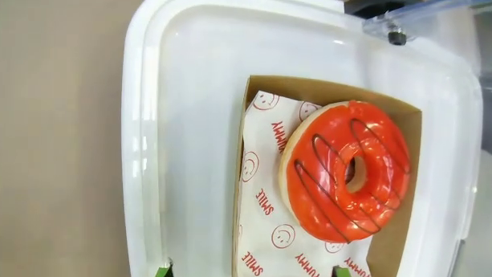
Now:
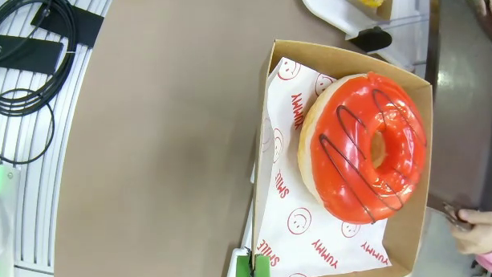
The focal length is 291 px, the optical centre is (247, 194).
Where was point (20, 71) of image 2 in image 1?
out of view
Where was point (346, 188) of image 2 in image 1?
moved
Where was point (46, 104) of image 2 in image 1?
out of view
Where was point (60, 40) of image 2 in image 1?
out of view
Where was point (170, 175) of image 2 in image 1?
out of view
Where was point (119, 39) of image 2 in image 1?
out of view
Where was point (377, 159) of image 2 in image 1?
moved
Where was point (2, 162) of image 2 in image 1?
out of view
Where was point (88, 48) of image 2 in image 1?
out of view
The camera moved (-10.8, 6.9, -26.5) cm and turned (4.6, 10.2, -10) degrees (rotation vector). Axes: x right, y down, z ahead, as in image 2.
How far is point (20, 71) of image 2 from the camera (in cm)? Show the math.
In image 1: out of view, so can't triangulate
Depth ≈ 36.5 cm
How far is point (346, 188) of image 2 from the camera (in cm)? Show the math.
In image 1: it moved, so can't triangulate
Depth ≈ 14.6 cm
